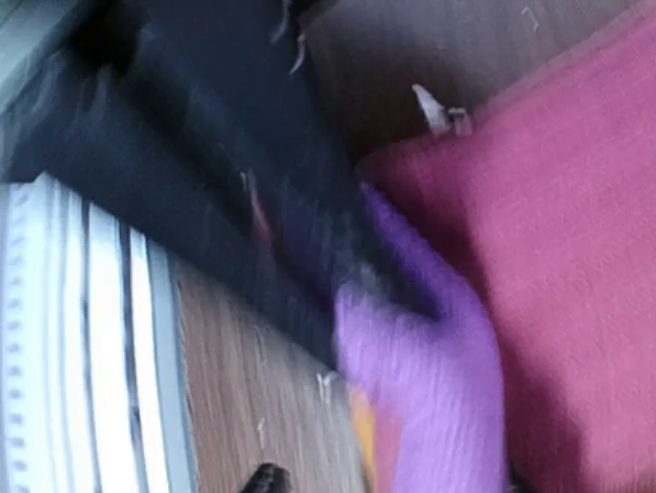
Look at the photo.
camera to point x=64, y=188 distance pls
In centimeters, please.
approx. 7.3 cm
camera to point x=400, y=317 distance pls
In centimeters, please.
approx. 8.9 cm
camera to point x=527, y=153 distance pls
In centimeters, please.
approx. 10.3 cm
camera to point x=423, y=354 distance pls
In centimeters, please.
approx. 8.6 cm
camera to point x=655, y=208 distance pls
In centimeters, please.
approx. 8.7 cm
